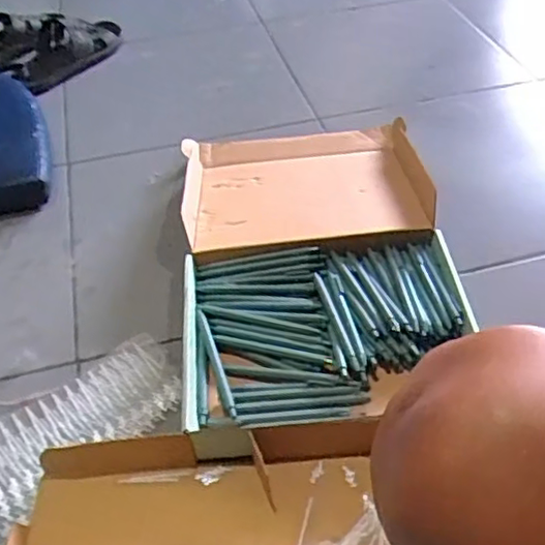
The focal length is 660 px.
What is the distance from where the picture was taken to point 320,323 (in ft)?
2.359

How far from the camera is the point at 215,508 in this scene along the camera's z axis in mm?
602

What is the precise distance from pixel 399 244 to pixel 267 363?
21.2 cm

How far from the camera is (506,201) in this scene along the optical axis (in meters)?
0.987

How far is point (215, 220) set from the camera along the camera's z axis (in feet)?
2.782

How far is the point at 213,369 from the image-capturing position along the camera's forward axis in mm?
697

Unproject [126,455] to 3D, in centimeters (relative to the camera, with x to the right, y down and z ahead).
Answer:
(-13.5, 16.9, 61.2)

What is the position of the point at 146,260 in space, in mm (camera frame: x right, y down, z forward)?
(-161, -16, 851)

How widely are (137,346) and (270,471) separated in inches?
8.73

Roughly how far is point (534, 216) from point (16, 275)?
2.444ft

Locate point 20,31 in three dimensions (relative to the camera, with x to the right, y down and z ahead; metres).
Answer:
(-0.452, -0.433, 1.219)

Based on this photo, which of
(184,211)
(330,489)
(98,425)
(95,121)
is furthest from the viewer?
(95,121)

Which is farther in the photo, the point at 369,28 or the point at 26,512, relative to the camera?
the point at 369,28

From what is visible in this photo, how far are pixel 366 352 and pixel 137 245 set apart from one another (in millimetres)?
357

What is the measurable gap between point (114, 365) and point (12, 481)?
0.500 ft

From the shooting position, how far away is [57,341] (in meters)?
0.757

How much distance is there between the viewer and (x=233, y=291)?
757mm

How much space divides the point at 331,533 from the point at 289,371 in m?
0.170

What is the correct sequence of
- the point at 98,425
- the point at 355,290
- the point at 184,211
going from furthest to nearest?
the point at 184,211
the point at 355,290
the point at 98,425

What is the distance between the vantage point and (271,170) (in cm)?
93.8

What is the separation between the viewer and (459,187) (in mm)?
988

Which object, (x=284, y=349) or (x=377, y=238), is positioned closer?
(x=284, y=349)

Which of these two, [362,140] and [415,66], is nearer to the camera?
[362,140]
